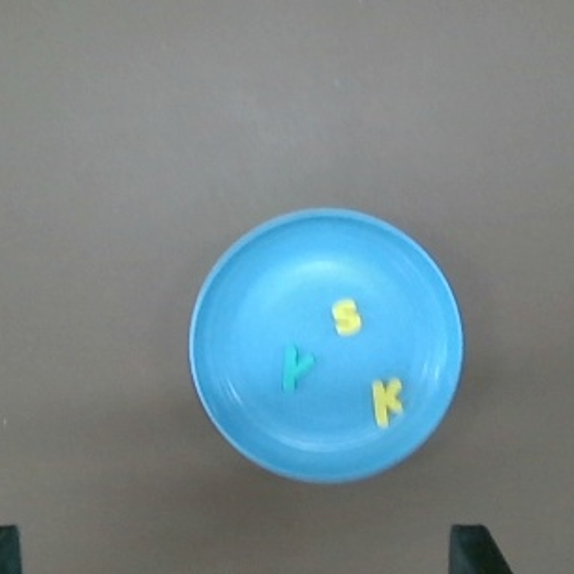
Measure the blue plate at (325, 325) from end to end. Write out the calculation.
Physical span ≈ 19.7 cm
Opposite edges: (230, 442), (422, 249)
Span in pixels = √((422 - 230)² + (442 - 249)²) = 272 px
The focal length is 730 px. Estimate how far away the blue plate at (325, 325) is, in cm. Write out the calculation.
Depth = focal length · physical span / span in pixels = 730 · 19.7 / 272 = 52.9 cm
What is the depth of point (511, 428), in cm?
55.6
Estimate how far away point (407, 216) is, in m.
0.548
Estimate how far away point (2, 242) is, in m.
0.545
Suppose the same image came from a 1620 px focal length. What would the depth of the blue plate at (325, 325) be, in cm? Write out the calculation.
Depth = focal length · physical span / span in pixels = 1620 · 19.7 / 272 = 117.3 cm
